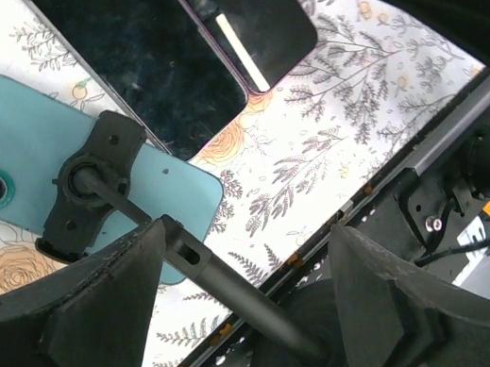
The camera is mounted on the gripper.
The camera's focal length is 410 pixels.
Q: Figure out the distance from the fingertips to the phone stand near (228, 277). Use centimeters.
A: 5.5 centimeters
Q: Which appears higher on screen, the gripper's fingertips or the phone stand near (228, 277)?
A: the gripper's fingertips
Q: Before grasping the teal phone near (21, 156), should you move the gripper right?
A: no
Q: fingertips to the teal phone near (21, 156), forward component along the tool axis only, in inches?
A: 2.7 inches
